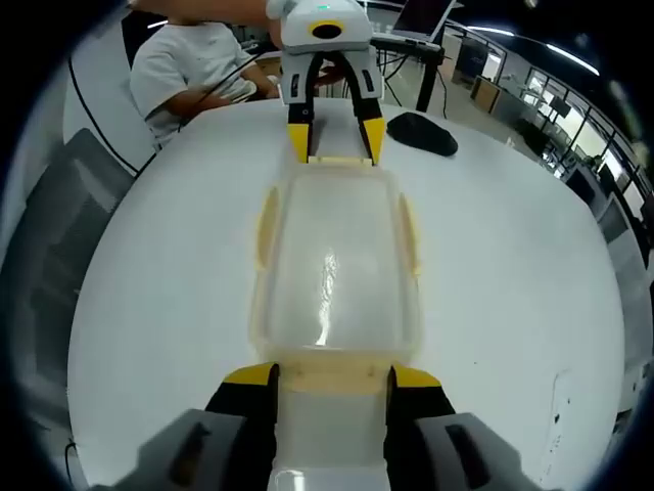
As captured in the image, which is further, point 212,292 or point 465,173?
point 465,173

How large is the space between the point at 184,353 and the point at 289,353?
8.3cm

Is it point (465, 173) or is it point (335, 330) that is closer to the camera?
point (335, 330)

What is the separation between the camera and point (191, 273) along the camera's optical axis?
6.00 inches

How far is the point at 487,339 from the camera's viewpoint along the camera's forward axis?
0.423 feet

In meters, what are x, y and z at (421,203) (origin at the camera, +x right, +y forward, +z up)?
(0.091, 0.191, 0.056)

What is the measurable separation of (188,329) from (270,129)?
0.27m

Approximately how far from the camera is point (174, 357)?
11.9 centimetres

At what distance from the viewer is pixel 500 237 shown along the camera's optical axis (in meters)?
0.18

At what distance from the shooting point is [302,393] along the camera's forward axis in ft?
0.36

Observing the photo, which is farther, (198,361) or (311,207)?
(311,207)

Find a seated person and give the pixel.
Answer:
(194, 67)

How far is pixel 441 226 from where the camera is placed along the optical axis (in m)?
0.18

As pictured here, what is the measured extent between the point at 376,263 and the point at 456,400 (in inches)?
4.73

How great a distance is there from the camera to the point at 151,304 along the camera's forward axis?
0.14 metres

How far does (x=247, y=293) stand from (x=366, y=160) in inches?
6.50

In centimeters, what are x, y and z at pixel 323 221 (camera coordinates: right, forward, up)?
(-0.4, 17.4, 3.2)

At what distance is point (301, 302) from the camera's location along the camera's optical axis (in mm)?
138
